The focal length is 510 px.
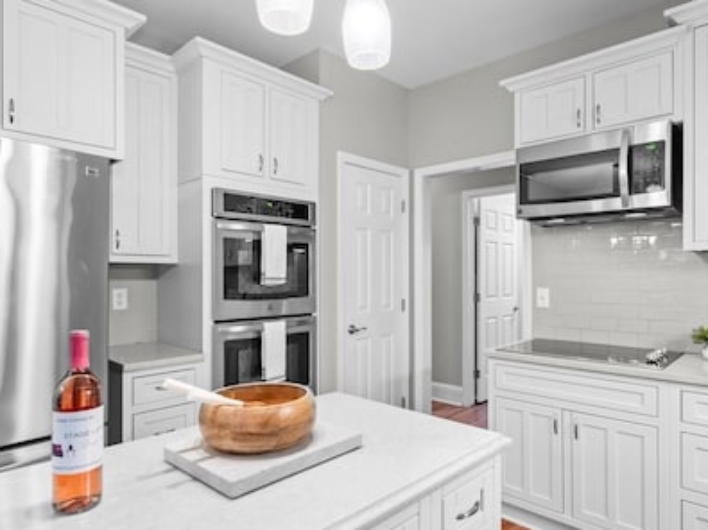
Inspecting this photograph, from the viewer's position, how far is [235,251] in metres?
2.85

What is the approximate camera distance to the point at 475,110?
363 cm

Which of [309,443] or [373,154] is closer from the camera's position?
[309,443]

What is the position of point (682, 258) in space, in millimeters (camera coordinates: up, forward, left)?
(30, 2645, -1765)

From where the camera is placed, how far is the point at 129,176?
2785 mm

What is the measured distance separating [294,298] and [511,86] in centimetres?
181

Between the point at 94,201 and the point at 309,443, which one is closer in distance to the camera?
the point at 309,443

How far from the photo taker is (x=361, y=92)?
3.68 meters

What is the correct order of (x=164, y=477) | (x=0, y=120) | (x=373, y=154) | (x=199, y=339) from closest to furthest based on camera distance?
(x=164, y=477), (x=0, y=120), (x=199, y=339), (x=373, y=154)

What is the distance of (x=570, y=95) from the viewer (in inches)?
110

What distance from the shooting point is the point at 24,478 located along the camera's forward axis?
1.08m

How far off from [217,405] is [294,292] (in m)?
2.07

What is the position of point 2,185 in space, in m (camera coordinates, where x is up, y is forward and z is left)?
(0.29, 1.94, 1.29)

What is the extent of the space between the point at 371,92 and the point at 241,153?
1.29m

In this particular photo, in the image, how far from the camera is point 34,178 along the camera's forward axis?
202 cm

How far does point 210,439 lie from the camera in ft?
3.46

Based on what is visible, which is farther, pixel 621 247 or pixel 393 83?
pixel 393 83

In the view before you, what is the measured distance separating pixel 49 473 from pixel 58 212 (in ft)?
4.22

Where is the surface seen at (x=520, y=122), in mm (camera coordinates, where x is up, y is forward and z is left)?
(834, 2980, -989)

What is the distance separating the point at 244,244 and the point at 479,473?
201 centimetres

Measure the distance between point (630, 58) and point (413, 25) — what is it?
1231mm

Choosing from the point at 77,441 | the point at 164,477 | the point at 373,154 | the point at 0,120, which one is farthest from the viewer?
the point at 373,154

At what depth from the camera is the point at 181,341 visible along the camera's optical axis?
2.87m
